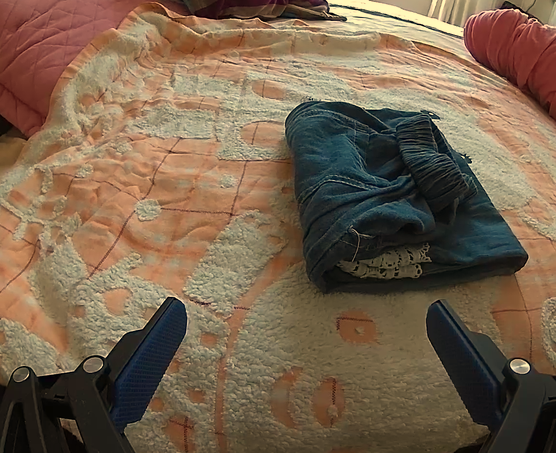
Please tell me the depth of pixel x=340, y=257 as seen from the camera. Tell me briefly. About 15.6 cm.
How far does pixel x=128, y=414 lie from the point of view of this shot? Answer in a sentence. Its depth is about 6.3 cm.
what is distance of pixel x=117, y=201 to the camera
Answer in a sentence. I'd estimate 21.5 cm.
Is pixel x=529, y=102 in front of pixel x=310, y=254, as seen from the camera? No
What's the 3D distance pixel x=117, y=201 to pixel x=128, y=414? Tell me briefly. Approximately 18.8 cm.
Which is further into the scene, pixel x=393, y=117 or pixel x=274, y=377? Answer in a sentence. I think pixel x=393, y=117.
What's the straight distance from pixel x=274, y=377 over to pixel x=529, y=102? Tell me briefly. About 91.1 cm apart.
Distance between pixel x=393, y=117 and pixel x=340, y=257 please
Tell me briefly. Straight line: 22.7 cm.
